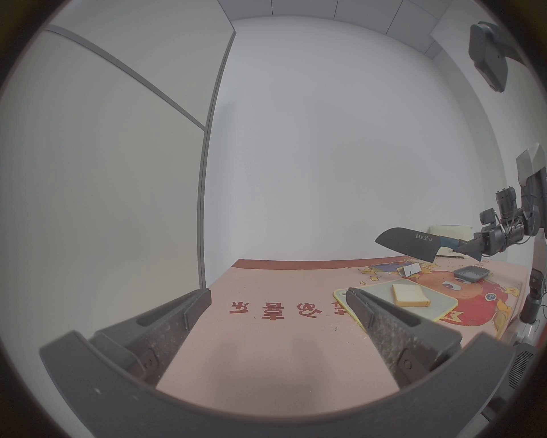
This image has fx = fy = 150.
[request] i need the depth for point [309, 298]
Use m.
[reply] ~0.303 m
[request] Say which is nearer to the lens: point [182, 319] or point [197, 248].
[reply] point [182, 319]
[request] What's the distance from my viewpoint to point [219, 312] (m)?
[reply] ~0.242 m
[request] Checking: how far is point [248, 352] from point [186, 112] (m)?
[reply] ~0.455 m
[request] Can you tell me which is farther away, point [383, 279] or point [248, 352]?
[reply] point [383, 279]
